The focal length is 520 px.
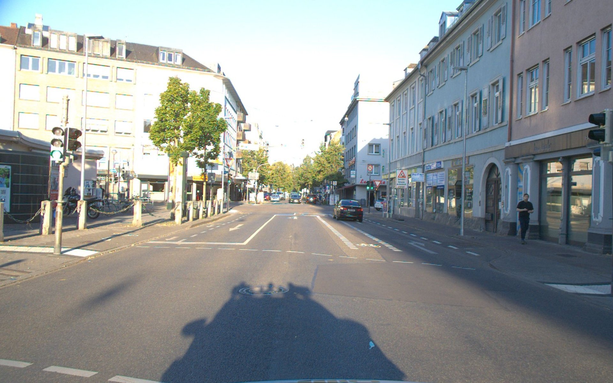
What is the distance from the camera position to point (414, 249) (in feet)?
53.5

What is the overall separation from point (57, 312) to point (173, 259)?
5.41 meters

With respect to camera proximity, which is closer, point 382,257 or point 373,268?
point 373,268

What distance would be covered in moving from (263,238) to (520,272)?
8906mm

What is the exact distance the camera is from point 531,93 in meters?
21.5

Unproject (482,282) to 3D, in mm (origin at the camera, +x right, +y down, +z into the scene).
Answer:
(3216, 1691, 9714)

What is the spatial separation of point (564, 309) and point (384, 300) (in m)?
2.62

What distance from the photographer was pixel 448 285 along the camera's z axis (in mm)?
8978

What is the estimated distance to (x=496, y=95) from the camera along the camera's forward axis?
24875 millimetres

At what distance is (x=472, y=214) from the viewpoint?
90.1 ft

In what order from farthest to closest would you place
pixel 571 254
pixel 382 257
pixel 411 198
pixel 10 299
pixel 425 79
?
pixel 411 198, pixel 425 79, pixel 571 254, pixel 382 257, pixel 10 299

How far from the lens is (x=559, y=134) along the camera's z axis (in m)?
18.6

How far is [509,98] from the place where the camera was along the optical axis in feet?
76.1

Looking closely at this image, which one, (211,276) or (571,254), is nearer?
(211,276)

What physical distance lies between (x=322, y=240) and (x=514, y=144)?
409 inches

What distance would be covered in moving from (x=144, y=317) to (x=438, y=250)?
40.1 ft

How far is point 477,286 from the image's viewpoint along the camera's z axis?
30.1ft

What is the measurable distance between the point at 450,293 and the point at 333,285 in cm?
190

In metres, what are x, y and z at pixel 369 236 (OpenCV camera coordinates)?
(2.36, 1.86, 20.78)

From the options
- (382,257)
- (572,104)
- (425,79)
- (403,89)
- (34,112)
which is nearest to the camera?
(382,257)

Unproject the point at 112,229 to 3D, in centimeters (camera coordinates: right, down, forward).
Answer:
(-771, 154, 2003)

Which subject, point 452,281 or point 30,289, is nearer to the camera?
point 30,289

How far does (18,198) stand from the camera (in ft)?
65.2
